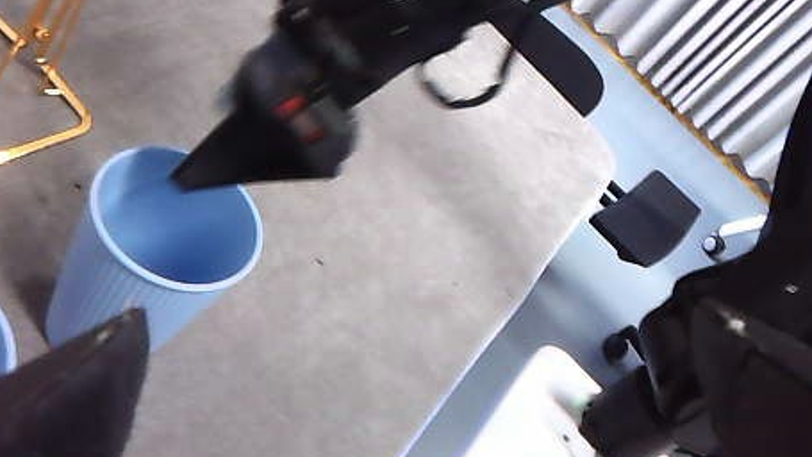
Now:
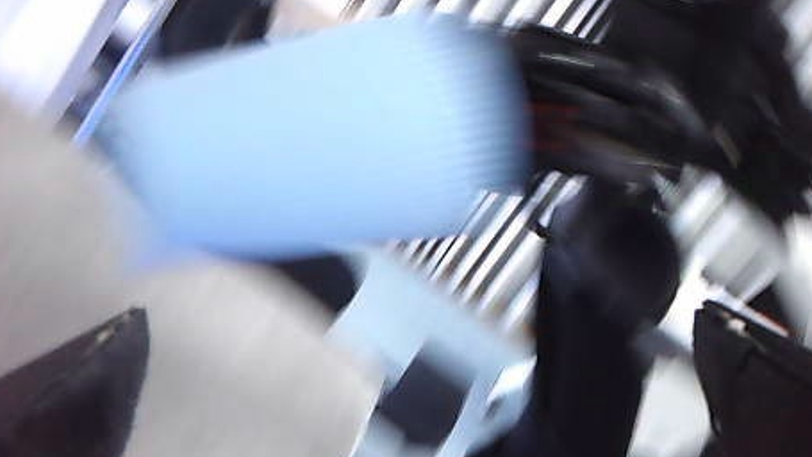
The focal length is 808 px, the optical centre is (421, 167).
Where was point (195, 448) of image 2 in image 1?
[450, 174]
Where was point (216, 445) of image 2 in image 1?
[469, 177]
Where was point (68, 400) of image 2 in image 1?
on the gripper
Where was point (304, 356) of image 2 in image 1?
[553, 125]
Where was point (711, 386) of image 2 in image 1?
on the gripper
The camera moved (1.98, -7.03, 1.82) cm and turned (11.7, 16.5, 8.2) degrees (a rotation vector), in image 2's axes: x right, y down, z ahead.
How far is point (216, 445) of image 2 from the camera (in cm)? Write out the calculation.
Match in image 1: (469, 177)
Lens distortion: small
Corrected for the turn = (469, 177) rotated by (-11.7, -16.5, -8.2) degrees = (245, 358)
Disparity in y = 358 - 445 = -87 px
Pixels from centre = 358 - 167 = 191 px
Depth = (focal length * move down - pixels from centre * move ahead) / disparity = (808 * (-7.03) - 191 * 1.82) / (-87) = (-5680.24 - 347.62) / (-87) = -6027.86 / (-87) = 69.3 cm
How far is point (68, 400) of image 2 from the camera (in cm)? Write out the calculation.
Match in image 1: it moves with the camera, so can't triangulate
Estimated depth: about 10.5 cm
